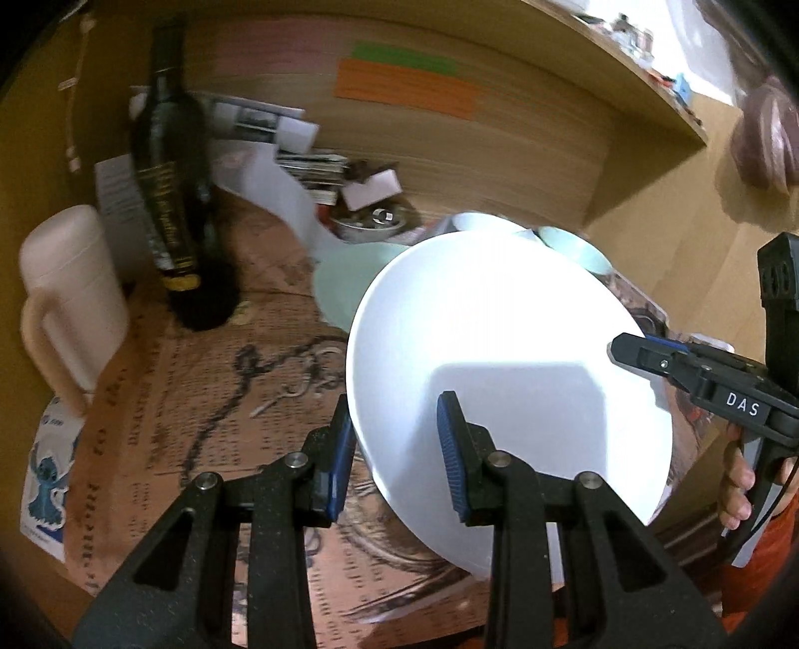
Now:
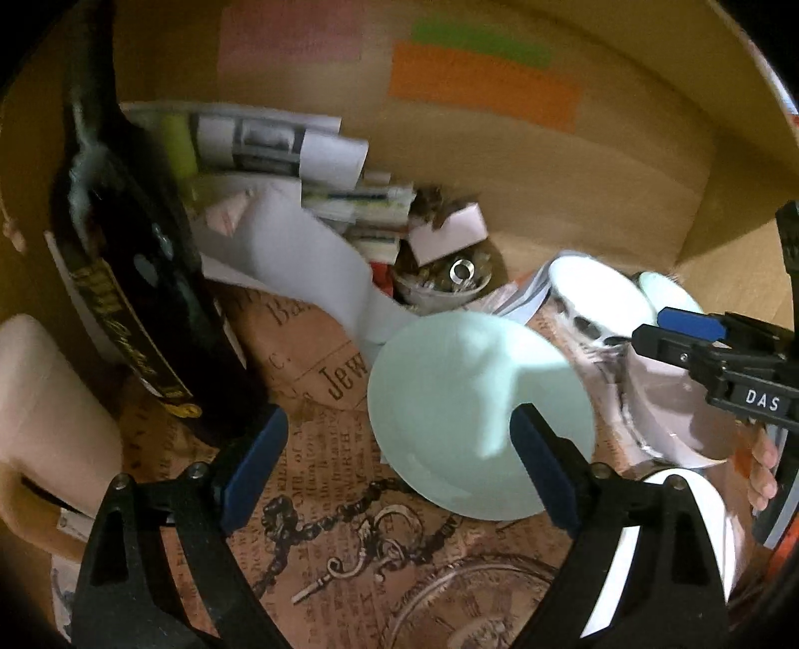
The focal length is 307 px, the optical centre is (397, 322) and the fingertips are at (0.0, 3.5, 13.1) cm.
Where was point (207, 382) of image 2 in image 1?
[207, 259]
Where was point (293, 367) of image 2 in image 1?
[261, 263]
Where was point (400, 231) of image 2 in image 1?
[338, 183]
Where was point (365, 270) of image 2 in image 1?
[314, 208]
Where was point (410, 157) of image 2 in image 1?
[346, 139]
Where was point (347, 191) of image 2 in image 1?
[302, 156]
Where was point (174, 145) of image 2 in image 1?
[205, 115]
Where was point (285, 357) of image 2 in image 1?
[256, 256]
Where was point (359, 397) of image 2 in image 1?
[306, 286]
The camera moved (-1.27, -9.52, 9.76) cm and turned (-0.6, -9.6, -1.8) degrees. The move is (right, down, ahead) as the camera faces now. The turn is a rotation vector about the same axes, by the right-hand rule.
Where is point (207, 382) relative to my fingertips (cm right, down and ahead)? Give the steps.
In image 1: (207, 259)
Lens distortion: too large to triangulate
Depth ≈ 15.0 cm
Right of the camera ≈ -11.0 cm
Down from the camera ≈ 3.5 cm
From the fingertips = (right, down, depth) − fingertips = (-11.0, 3.5, 15.0) − (0.0, 3.5, 13.1) = (-11.0, 0.0, 1.9) cm
Would the fingertips close on that exact spot? no
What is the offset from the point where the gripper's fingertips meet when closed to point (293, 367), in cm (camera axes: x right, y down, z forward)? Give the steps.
In image 1: (261, 263)
Lens distortion: too large to triangulate
Depth ≈ 19.9 cm
Right of the camera ≈ -7.1 cm
Down from the camera ≈ 3.1 cm
From the fingertips = (right, down, depth) − fingertips = (-7.1, 3.1, 19.9) − (0.0, 3.5, 13.1) = (-7.1, -0.4, 6.8) cm
Would the fingertips close on that exact spot? no
